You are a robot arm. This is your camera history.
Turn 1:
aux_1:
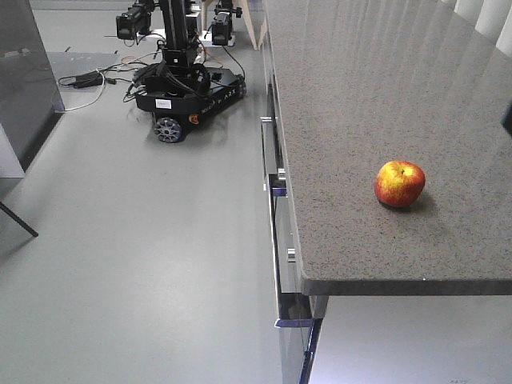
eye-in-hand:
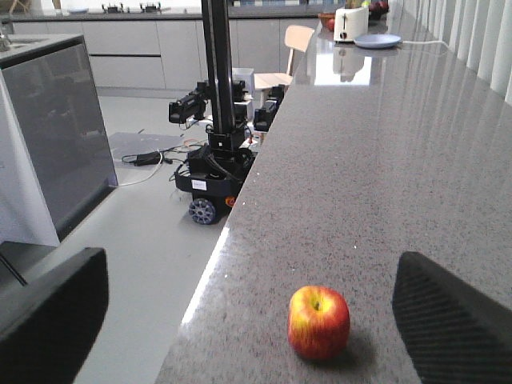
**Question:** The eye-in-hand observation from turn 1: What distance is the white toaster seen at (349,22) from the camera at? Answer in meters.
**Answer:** 2.05

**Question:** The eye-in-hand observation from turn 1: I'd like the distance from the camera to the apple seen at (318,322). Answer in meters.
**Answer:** 0.40

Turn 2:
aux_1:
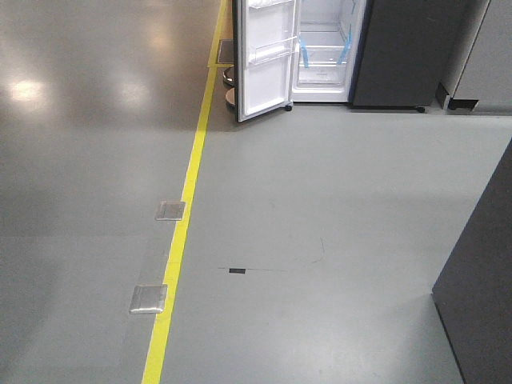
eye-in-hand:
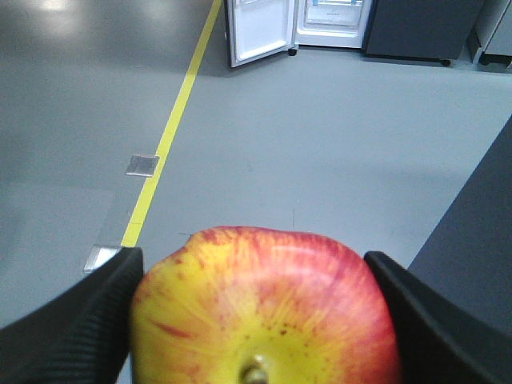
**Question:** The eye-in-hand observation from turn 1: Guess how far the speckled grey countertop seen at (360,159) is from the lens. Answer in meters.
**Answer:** 0.88

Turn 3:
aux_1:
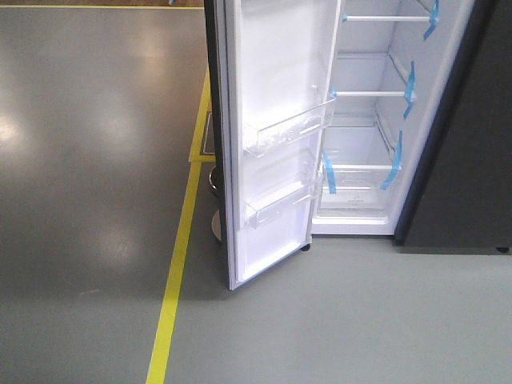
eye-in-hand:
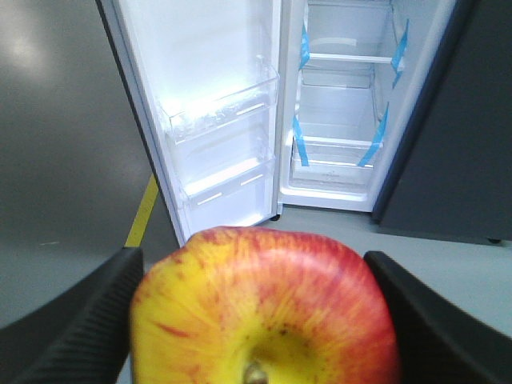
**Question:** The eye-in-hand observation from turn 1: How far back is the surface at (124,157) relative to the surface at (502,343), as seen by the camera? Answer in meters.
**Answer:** 2.93

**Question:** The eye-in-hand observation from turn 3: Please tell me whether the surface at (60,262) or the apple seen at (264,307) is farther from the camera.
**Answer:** surface at (60,262)

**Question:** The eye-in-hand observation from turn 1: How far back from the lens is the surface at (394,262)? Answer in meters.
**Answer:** 0.57

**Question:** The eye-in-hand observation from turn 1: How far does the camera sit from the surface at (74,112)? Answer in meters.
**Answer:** 2.15

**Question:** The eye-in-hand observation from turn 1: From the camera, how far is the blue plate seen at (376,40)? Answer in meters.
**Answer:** 2.04

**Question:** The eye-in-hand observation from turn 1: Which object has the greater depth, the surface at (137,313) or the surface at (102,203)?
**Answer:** surface at (102,203)

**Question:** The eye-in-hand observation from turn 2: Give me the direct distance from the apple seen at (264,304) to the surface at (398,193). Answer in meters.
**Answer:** 1.61

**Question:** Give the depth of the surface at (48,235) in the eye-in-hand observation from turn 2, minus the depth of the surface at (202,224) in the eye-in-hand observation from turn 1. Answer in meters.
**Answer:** -0.70

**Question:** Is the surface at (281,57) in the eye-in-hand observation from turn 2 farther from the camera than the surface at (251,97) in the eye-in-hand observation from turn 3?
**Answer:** Yes

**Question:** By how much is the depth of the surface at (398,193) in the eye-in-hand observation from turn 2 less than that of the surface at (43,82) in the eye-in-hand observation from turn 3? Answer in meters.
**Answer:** 0.53

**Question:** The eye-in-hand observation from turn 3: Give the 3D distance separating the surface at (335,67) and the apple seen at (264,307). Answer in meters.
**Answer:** 1.59

